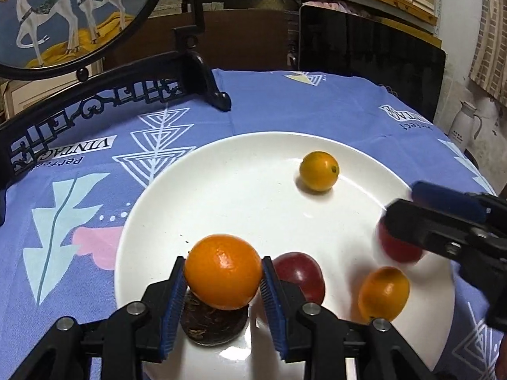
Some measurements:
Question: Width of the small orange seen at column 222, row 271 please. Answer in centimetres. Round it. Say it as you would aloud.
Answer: three centimetres

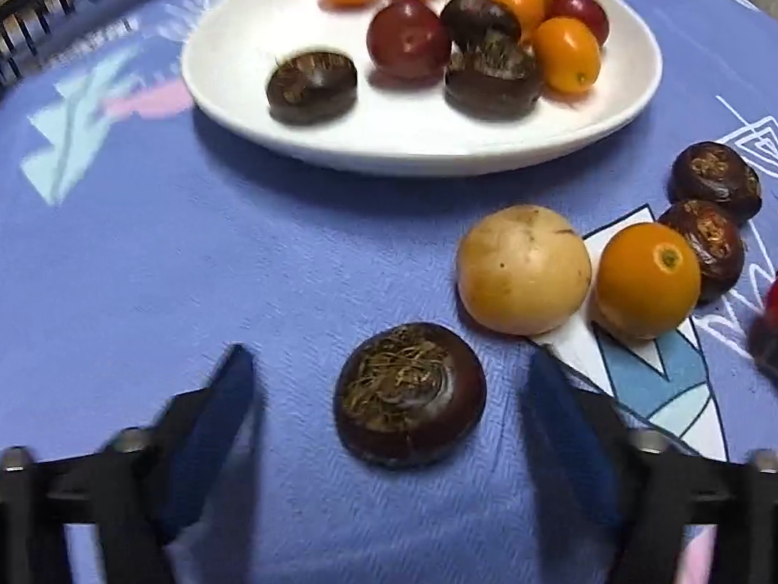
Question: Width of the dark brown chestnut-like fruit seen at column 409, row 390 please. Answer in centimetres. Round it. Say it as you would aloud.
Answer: four centimetres

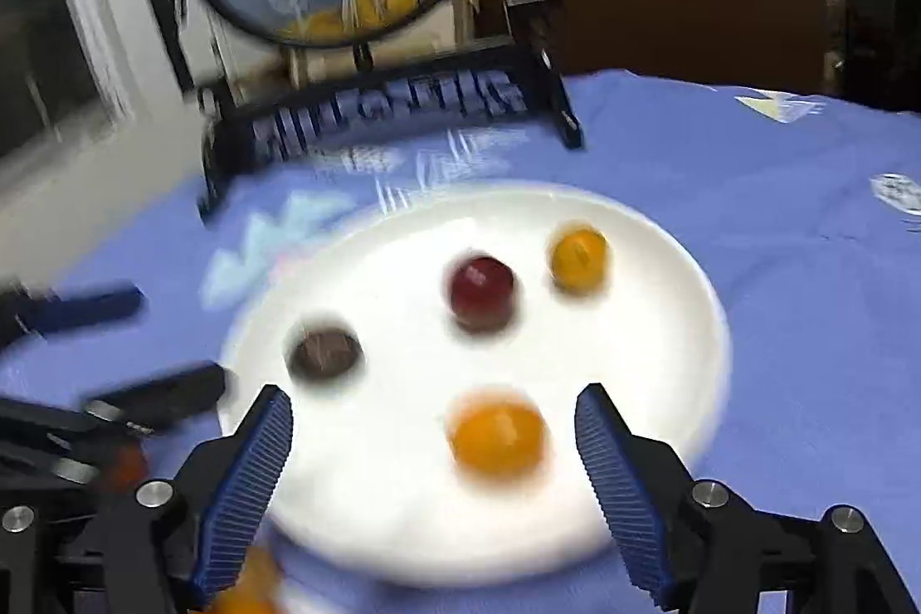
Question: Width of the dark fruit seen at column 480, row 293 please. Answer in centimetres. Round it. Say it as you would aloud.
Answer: three centimetres

